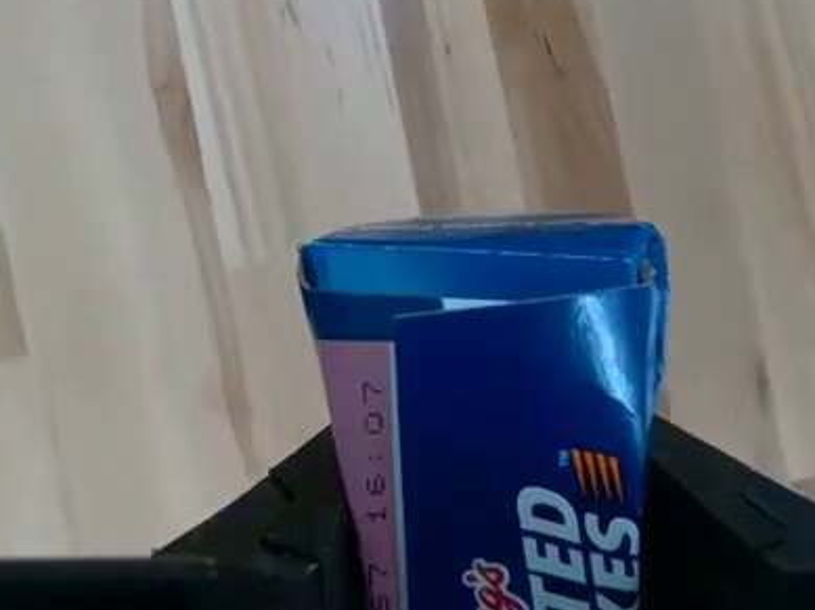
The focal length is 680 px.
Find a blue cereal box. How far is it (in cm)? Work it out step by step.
Position in the image: (487, 317)
Edge pixels: (336, 445), (646, 445)
Span in the image = 646 − 336 = 310 px
Physical span ≈ 3.1 cm
Distance from the camera = focal length × physical span ÷ span in the image = 680 × 3.1 ÷ 310 = 6.8 cm
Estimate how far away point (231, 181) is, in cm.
29.3
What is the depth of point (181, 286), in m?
0.295
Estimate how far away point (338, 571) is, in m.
0.066
